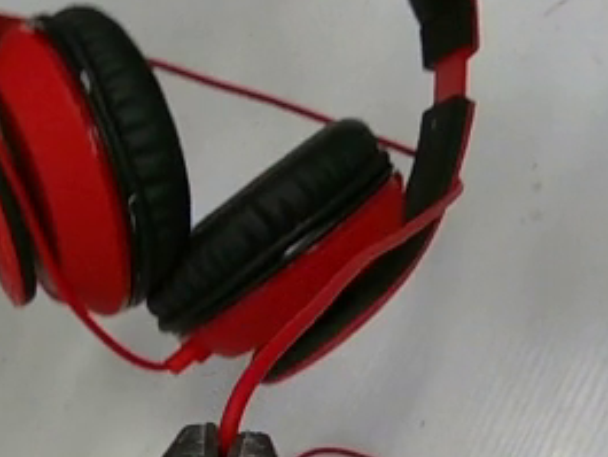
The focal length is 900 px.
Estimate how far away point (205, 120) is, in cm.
46.6
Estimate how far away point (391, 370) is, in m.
0.437
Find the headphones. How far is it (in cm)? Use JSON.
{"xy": [60, 145], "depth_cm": 22.8}
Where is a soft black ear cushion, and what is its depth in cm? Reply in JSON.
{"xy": [118, 79], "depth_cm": 23.1}
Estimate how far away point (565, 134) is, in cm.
46.1
